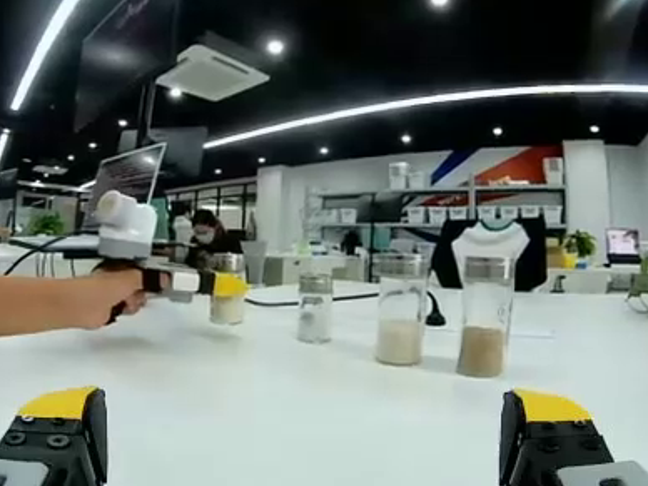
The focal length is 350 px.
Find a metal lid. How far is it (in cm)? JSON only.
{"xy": [398, 266], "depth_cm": 36.2}
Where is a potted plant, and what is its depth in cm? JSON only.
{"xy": [580, 244], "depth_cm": 232.0}
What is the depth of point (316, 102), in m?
4.466
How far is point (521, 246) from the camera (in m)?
1.018
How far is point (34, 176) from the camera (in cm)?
480.4
